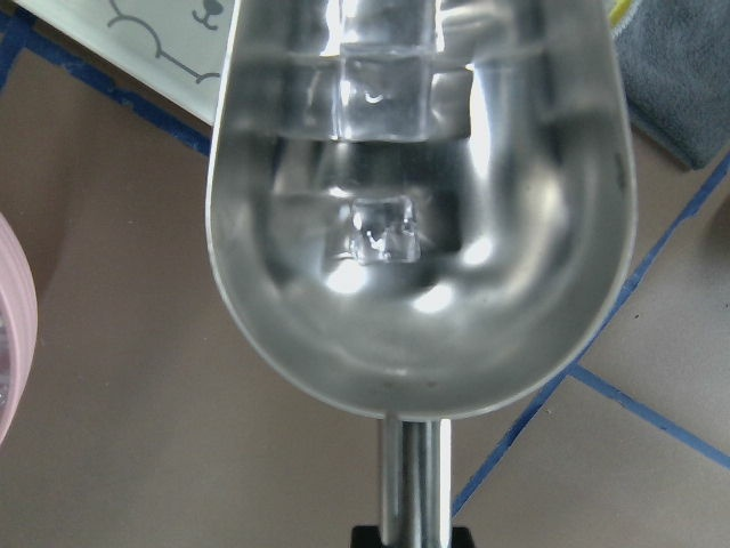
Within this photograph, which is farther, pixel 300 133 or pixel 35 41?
pixel 35 41

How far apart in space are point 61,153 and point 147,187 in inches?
1.86

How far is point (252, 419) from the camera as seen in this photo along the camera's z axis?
35.9 cm

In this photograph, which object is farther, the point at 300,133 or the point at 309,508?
the point at 309,508

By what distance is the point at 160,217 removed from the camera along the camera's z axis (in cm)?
30.7

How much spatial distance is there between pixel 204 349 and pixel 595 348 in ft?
0.905

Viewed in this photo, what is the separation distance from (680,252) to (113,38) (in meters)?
0.381

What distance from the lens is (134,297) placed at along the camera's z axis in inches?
12.55

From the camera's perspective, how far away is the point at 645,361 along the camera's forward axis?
0.396 metres

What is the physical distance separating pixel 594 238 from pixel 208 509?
343mm

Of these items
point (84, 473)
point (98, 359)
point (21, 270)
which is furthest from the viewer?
point (84, 473)

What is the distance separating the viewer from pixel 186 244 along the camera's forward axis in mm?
314

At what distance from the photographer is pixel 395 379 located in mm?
135

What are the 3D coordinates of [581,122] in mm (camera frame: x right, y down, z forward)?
(58, -40, 142)

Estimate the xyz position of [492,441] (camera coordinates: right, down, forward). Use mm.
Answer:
(95, 127, 397)

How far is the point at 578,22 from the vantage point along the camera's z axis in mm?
145

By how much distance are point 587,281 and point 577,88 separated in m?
0.053

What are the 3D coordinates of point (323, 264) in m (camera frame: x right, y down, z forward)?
(-0.012, -0.002, 0.150)

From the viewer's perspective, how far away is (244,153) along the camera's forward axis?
0.481 ft

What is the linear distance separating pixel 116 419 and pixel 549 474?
12.66 inches

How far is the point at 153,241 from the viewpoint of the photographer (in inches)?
12.21

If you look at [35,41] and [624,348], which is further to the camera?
[624,348]

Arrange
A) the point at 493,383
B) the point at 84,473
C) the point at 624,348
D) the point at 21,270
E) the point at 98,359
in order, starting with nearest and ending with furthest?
the point at 493,383 → the point at 21,270 → the point at 98,359 → the point at 84,473 → the point at 624,348
